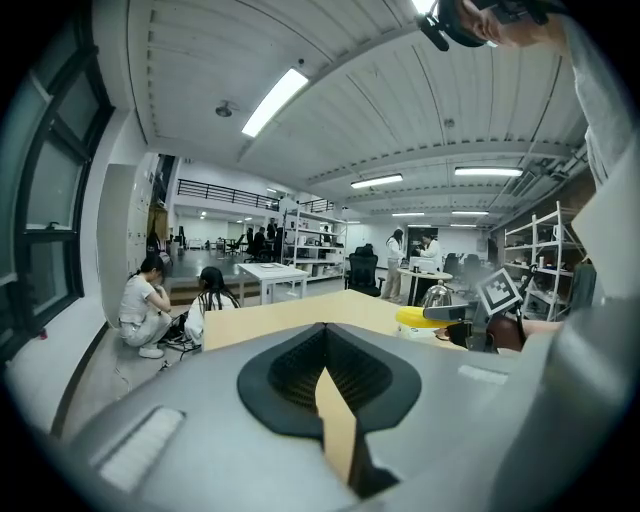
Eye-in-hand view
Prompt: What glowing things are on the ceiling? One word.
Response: Lights

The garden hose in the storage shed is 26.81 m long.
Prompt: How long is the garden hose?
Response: 26.81 m

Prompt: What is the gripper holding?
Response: The gripper doesn't appear to be holding anything.

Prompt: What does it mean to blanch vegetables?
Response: Boil briefly, then chill quickly

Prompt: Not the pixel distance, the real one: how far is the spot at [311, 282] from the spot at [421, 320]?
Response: About 4.00m.

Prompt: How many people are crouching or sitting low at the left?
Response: There are two people low down at the left.

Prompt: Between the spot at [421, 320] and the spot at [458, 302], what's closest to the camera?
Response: The spot at [421, 320].

